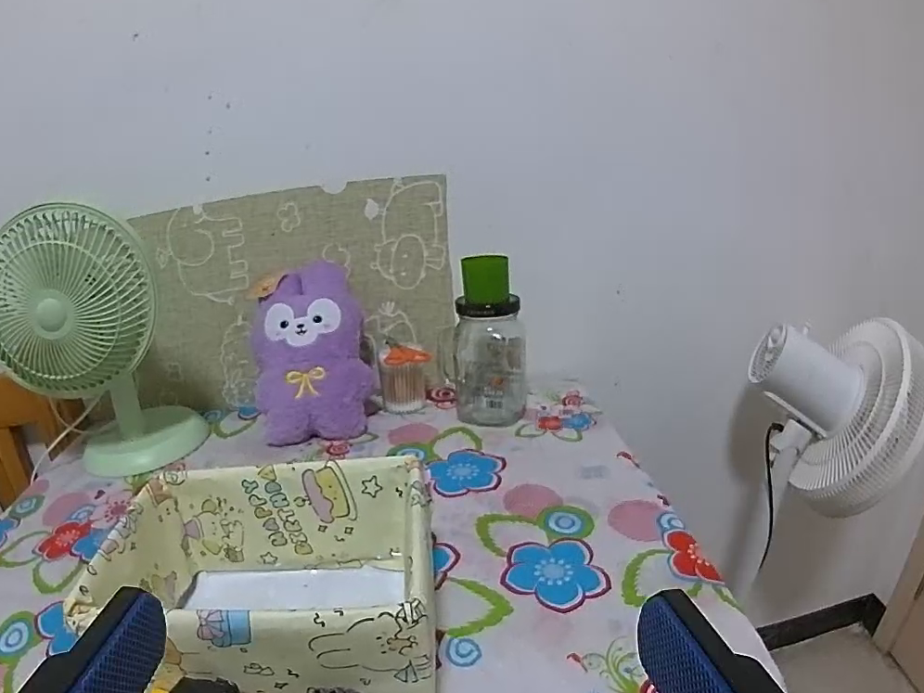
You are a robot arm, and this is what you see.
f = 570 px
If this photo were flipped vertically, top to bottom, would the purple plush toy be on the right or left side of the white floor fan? Left
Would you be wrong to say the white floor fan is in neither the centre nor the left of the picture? No
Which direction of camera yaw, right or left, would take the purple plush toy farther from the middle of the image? Right
